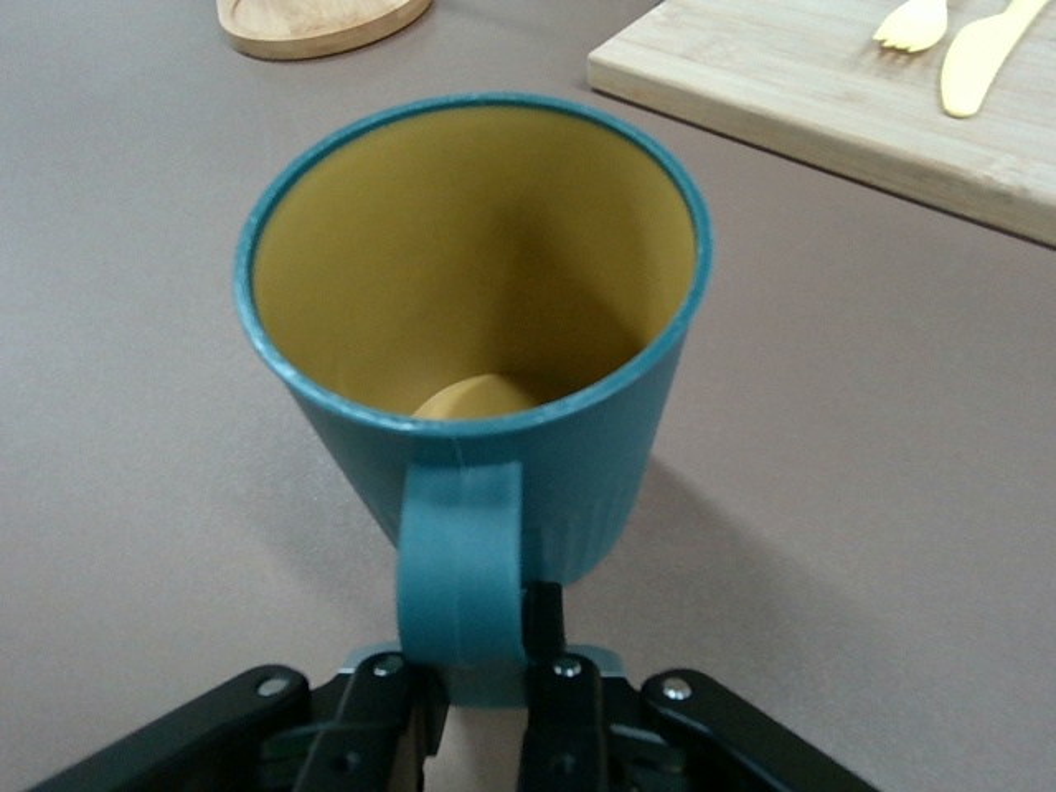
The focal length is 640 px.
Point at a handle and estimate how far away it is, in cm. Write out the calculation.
Location: (459, 527)
Edge pixels: (457, 467), (462, 667)
Apparent size = sqrt((462 - 457)**2 + (667 - 467)**2) = 200 px
True size ~ 3.2 cm
Depth = focal length * true size / apparent size = 640 * 3.2 / 200 = 10.2 cm
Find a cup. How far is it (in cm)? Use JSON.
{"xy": [471, 276], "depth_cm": 17.0}
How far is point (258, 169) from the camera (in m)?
0.311
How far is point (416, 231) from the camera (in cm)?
15.4
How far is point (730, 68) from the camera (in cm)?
29.0
